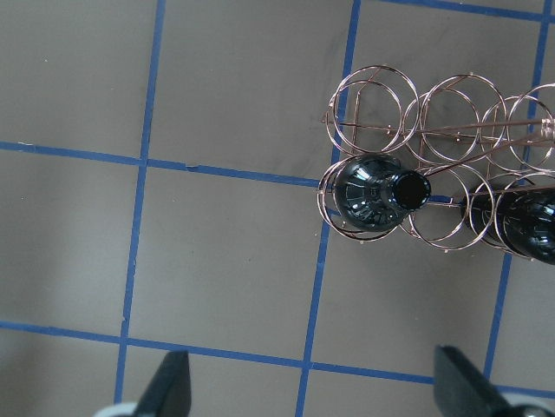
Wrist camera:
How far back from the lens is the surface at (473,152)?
50.3 cm
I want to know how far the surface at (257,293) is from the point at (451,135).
31.8 cm
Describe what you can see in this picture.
A copper-coloured wire rack holding dark bottles stands on a grey surface marked with a grid of blue lines, with blurry dark gripper tips at the bottom edge.
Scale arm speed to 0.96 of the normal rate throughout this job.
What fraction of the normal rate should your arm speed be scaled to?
0.96 of the normal rate
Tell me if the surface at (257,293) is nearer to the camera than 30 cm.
nope
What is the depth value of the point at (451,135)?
50.4 cm
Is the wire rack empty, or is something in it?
It has bottles in it.
